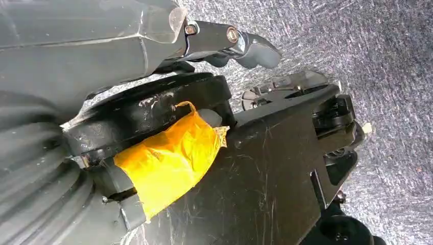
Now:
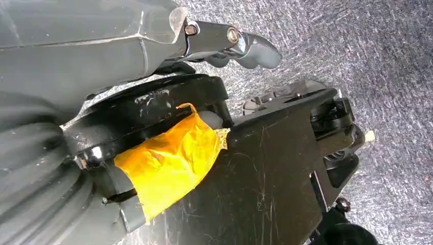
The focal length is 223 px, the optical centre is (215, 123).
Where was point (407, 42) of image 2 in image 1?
[410, 34]
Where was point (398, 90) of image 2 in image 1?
[397, 83]
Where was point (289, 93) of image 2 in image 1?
[289, 84]
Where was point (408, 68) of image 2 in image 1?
[409, 61]
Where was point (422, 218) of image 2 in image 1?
[413, 208]
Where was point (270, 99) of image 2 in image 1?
[269, 90]
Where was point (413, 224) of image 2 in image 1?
[403, 213]
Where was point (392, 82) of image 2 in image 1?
[392, 75]
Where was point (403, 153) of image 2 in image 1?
[398, 146]
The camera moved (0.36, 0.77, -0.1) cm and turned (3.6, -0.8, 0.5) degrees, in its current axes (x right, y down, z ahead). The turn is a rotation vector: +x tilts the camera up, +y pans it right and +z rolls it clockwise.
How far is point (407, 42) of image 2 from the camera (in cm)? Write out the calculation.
Same point in image 1: (410, 34)
Lens distortion: small
Without the rotation = (410, 34) rotated by (-3.6, 0.8, -0.5) degrees = (410, 47)
Parallax in y = 47 - 42 = 5 px, too small to triangulate
Depth: about 31.6 cm
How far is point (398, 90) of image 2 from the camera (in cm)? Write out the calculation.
Same point in image 1: (397, 83)
Lens distortion: small
Without the rotation = (397, 83) rotated by (-3.6, 0.8, -0.5) degrees = (400, 95)
Parallax in y = 95 - 90 = 5 px, too small to triangulate
Depth: about 33.1 cm
